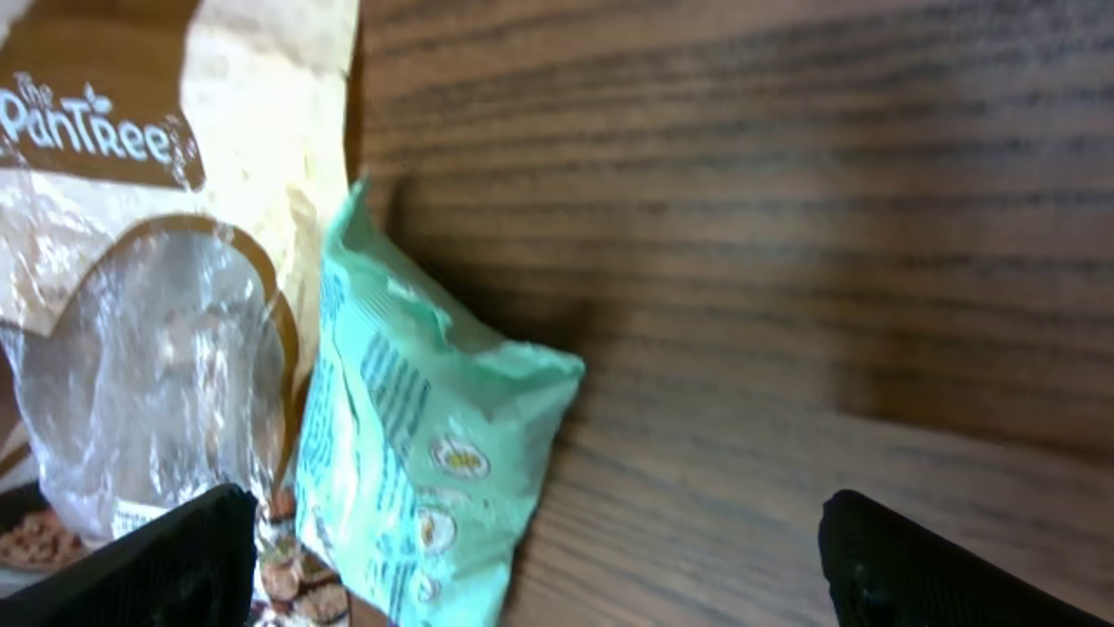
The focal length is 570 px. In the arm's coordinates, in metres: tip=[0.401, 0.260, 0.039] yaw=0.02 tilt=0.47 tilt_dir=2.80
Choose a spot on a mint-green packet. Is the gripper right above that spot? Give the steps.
Mint-green packet: at (439, 399)
Spot straight below the gripper: (635, 412)
Gap right in the picture ≈ -0.026 m
Gap up in the picture ≈ 0.014 m
Picture right, in the arm's axes = (cos(yaw), sin(yaw)) = (cos(0.02), sin(0.02)) = (1.000, 0.020)
Picture up, in the arm's axes = (-sin(yaw), cos(yaw)) = (-0.020, 1.000)
Move = gap right × picture right + gap up × picture up = -0.026 × (1.000, 0.020) + 0.014 × (-0.020, 1.000) = (-0.026, 0.013) m
Goal = tip + move = (0.401, 0.260) + (-0.026, 0.013) = (0.375, 0.273) m
Length of the move = √((-0.026)² + 0.013²) = 0.029 m
Lined up (within 0.02 m)? 0.029 ≥ 0.02, so no
